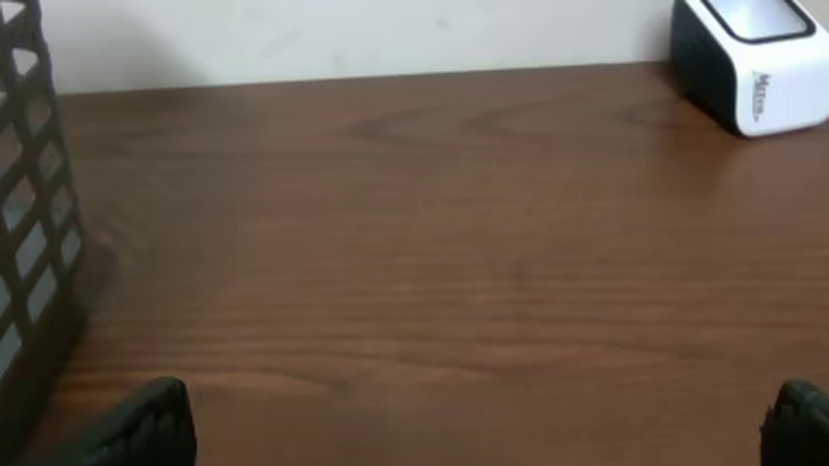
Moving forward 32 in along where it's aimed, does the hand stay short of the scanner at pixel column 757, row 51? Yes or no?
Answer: No
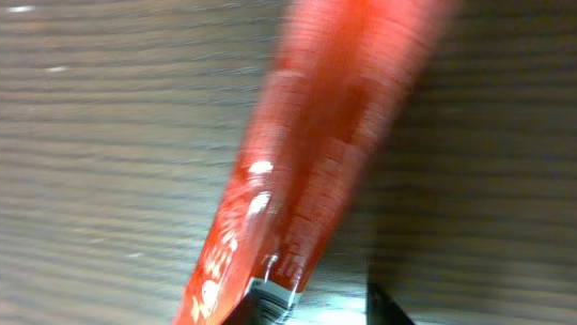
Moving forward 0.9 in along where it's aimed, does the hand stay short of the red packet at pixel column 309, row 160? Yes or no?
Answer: No
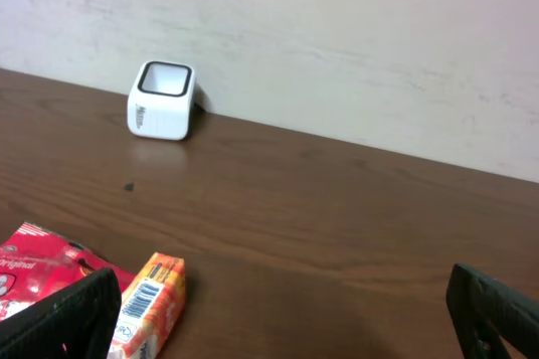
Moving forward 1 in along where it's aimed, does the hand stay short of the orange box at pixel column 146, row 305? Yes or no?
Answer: Yes
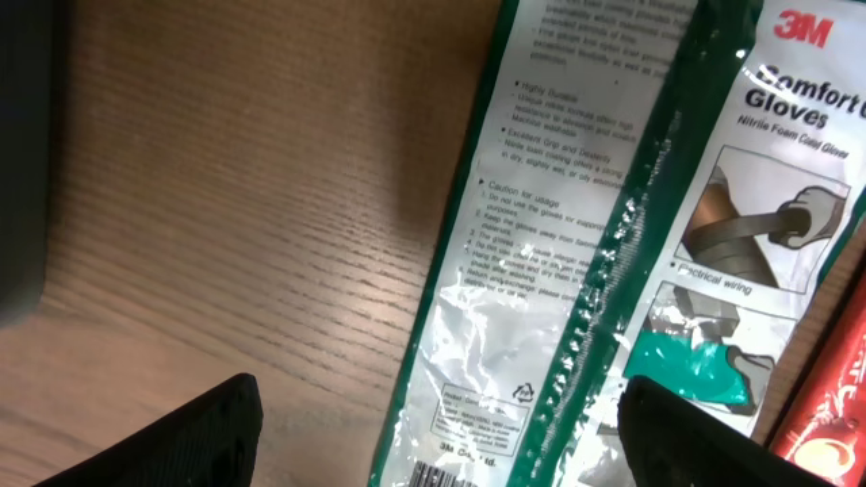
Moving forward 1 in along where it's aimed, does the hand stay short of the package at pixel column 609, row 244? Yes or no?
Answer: Yes
